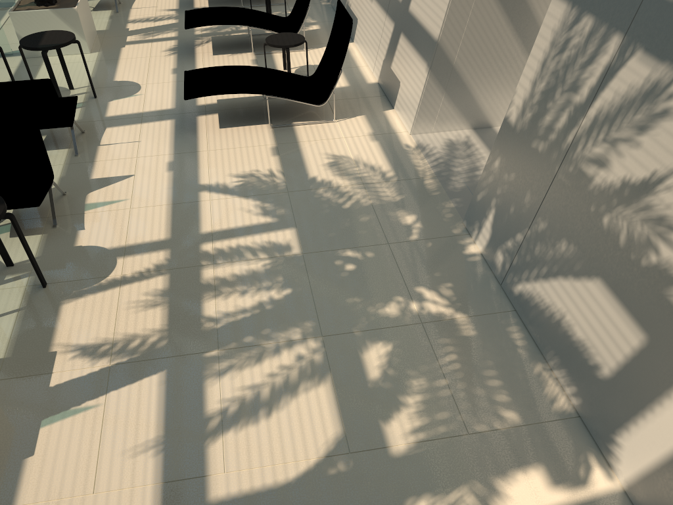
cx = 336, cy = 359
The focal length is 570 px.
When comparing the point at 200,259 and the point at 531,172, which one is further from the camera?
the point at 200,259

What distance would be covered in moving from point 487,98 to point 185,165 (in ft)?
12.0

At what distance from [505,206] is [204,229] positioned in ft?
9.32

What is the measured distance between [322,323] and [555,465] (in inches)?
81.0

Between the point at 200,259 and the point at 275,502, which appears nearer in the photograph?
the point at 275,502

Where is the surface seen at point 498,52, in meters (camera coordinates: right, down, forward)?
(1.84, -3.48, 6.49)

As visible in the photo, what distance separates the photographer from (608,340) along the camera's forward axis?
3713 millimetres

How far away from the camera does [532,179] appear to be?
14.9 ft

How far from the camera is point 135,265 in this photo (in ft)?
17.2

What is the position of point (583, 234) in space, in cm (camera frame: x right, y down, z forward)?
(171, -86, 396)

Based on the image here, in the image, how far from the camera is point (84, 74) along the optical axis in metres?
8.54

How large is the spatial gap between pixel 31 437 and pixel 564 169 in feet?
13.8

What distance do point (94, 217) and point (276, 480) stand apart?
374 centimetres

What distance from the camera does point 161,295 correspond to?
4.94 metres

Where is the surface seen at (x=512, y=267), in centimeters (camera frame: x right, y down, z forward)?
(148, -77, 479)

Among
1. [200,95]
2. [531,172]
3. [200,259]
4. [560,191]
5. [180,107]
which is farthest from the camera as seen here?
[180,107]

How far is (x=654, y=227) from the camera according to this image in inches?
133

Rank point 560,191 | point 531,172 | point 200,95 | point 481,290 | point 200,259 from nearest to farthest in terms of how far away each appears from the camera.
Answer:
point 560,191
point 531,172
point 481,290
point 200,259
point 200,95

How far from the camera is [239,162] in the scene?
21.6ft

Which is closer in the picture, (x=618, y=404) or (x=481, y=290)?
(x=618, y=404)

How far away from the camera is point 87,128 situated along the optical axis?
7.26 meters

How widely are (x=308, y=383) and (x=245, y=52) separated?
7117 mm

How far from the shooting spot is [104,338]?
15.0 ft
